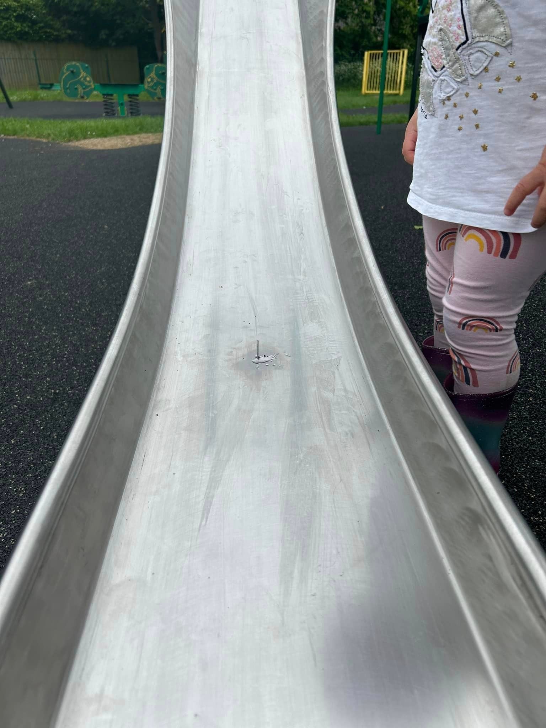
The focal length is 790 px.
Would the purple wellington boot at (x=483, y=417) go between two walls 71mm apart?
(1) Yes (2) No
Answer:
2
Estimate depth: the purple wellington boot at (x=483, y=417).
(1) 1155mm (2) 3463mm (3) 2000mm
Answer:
1
